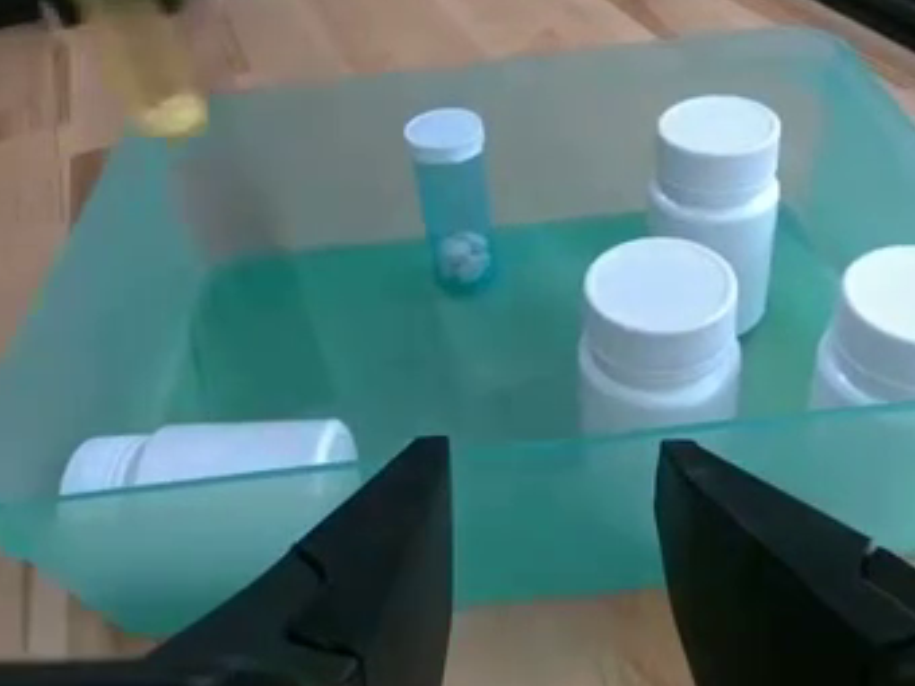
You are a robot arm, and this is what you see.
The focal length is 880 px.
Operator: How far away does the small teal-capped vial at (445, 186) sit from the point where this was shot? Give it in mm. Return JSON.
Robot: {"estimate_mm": 287}
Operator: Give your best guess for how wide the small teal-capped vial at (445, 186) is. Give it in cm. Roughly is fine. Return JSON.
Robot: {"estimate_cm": 2}
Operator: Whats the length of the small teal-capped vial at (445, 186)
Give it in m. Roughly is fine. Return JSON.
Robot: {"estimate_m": 0.06}
